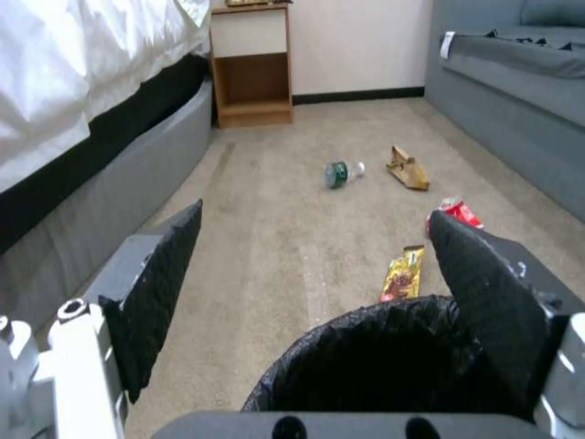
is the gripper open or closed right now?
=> open, nothing between the fingers
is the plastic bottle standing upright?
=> No, it's lying on its side on the floor.
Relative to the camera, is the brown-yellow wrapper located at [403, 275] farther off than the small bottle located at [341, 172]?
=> no
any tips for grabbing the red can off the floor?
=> grip gently across its sides, thin metal dents easily
